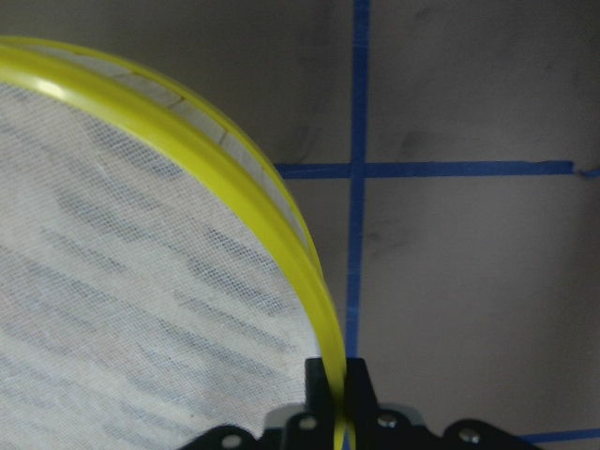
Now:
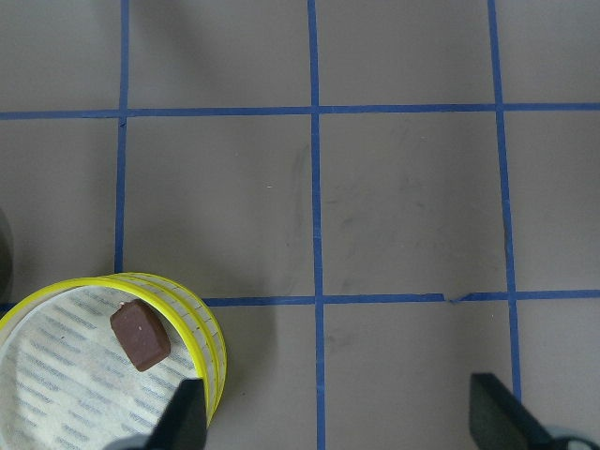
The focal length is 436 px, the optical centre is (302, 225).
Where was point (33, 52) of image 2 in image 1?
out of view
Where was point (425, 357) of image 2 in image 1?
[522, 263]
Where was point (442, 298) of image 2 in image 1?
[569, 169]
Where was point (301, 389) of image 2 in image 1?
hidden
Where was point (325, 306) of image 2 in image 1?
[368, 182]
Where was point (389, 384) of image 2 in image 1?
[460, 303]
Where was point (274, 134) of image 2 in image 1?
out of view
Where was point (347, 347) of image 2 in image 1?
[400, 249]
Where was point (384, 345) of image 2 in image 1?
[462, 245]
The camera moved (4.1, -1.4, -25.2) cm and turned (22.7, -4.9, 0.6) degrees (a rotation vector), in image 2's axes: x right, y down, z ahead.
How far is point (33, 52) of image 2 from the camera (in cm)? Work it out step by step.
In image 1: out of view, so can't triangulate
Depth by eye ≈ 54.8 cm
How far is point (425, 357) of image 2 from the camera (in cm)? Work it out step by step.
In image 1: (522, 263)
Lens distortion: small
With the camera's turn undone = (522, 263) rotated by (-22.7, 4.9, -0.6) degrees = (605, 458)
Parallax in x = 605 - 425 = 180 px
Pixels from centre = 605 - 302 = 303 px
Depth = (focal length · move right - pixels from centre · move ahead) / parallax = (436 · 4.1 - 303 · (-25.2)) / 180 = (1787.6 - (-7635.6)) / 180 = 9423.2 / 180 = 52.4 cm
